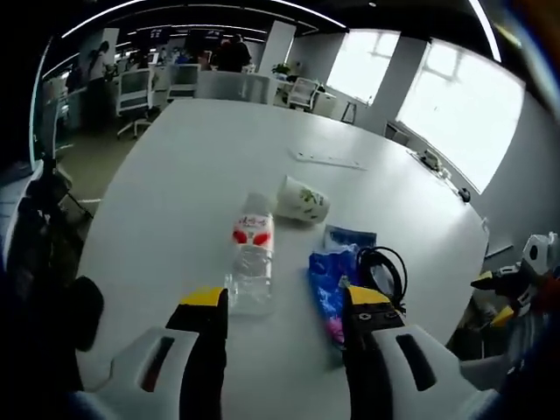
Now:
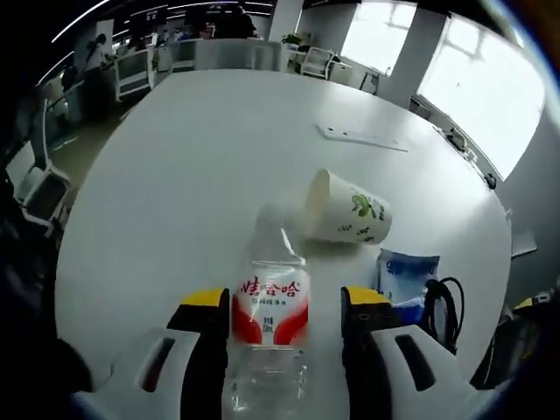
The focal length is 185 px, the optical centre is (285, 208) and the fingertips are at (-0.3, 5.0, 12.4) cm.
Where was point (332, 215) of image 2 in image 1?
[287, 200]
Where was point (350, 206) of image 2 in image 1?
[298, 195]
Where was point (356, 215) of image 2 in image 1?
[303, 201]
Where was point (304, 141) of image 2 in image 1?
[279, 161]
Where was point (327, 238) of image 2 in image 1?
[285, 215]
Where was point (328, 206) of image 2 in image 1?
[284, 195]
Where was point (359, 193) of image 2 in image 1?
[306, 189]
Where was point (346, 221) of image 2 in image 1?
[297, 204]
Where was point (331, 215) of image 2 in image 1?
[286, 200]
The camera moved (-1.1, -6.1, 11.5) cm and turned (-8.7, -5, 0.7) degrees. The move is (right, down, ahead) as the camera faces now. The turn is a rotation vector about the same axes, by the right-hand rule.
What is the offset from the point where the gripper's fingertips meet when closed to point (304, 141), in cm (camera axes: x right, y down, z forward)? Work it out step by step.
Same point in image 1: (279, 161)
Lens distortion: too large to triangulate
Depth ≈ 30.4 cm
Right of the camera ≈ 3.2 cm
Down from the camera ≈ -11.6 cm
Offset = (right, down, depth) - fingertips = (3.2, -11.6, 30.4) - (-0.3, 5.0, 12.4) = (3.5, -16.6, 18.0) cm
Would closing now pinch that exact spot? no
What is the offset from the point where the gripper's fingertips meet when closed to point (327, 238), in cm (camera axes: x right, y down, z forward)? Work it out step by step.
Same point in image 1: (285, 215)
Lens distortion: small
With the camera's turn undone = (285, 215) rotated by (8.7, 5, -0.7) degrees = (301, 187)
Disparity in y = 187 - 238 = -51 px
Pixels from centre = 187 - 208 = -21 px
Depth = (focal length * move down - pixels from centre * move ahead) / disparity = (185 * (-6.1) - (-21) * 11.5) / (-51) = (-1128.5 - (-241.5)) / (-51) = -887 / (-51) = 17.4 cm
Right of the camera ≈ 4.1 cm
Down from the camera ≈ 2.9 cm
Offset = (right, down, depth) - fingertips = (4.1, 2.9, 17.4) - (-0.3, 5.0, 12.4) = (4.4, -2.1, 5.0) cm
Would closing now pinch that exact spot? no
